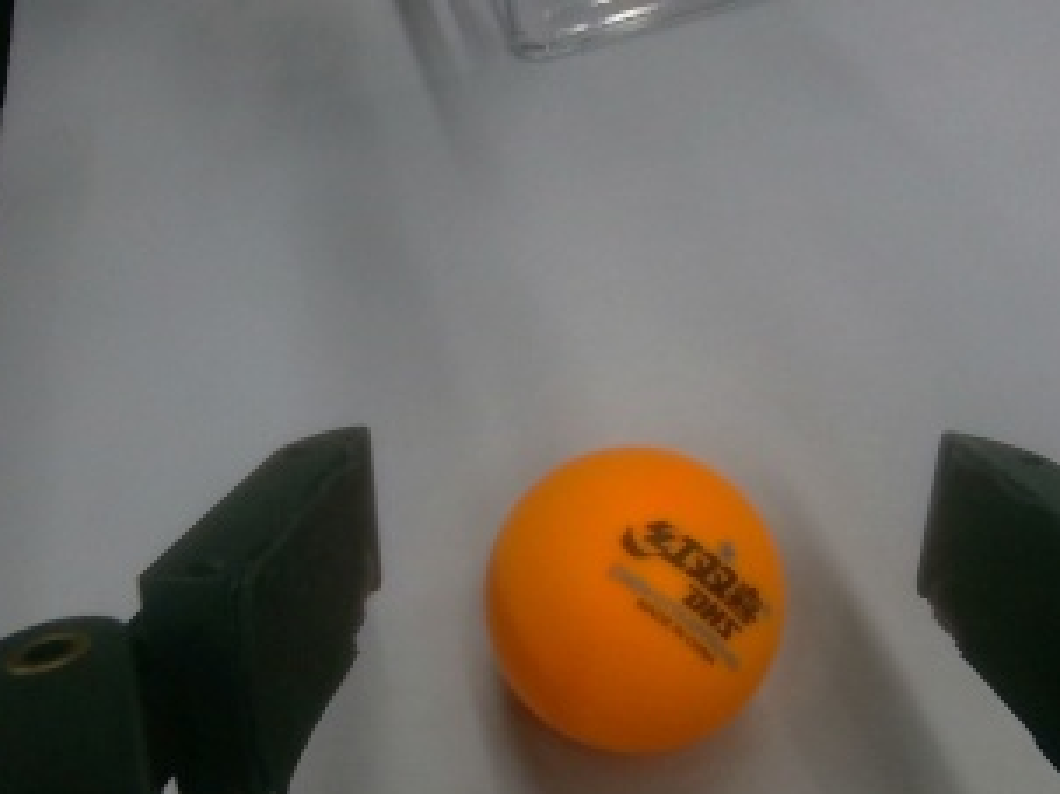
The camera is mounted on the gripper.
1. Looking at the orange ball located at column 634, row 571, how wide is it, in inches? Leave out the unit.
1.4
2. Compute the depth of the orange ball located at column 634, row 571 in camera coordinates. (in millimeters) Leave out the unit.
82
